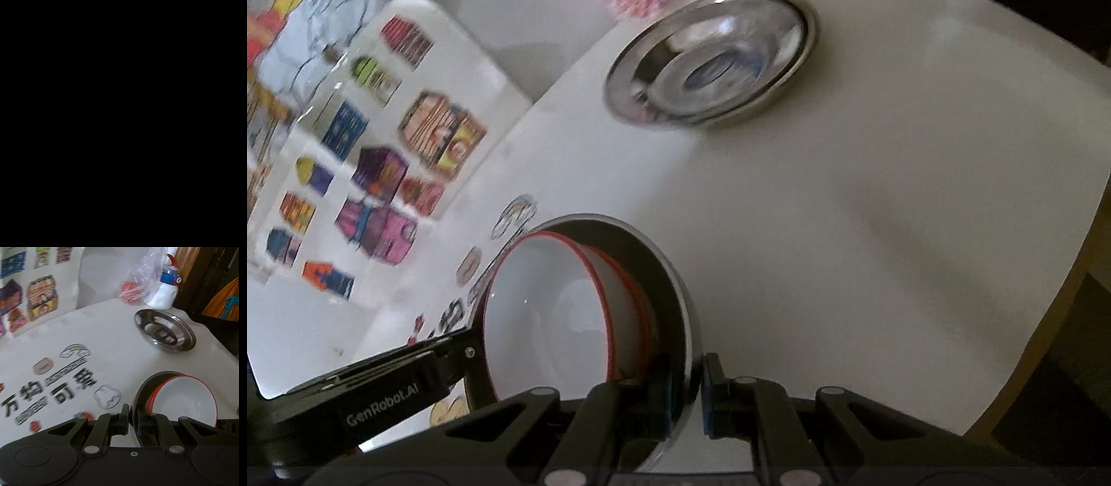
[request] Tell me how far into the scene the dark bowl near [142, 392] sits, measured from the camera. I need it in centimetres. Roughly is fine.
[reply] Approx. 15 centimeters
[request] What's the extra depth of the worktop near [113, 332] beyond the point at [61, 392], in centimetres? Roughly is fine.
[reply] Approx. 11 centimeters
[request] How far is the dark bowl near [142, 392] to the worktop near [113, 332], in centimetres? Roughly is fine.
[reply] Approx. 22 centimeters
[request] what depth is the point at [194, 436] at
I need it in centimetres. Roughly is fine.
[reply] Approx. 6 centimeters
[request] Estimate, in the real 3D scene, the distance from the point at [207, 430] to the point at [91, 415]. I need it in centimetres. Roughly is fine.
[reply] Approx. 17 centimeters
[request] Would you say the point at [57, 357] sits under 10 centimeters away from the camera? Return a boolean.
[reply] False
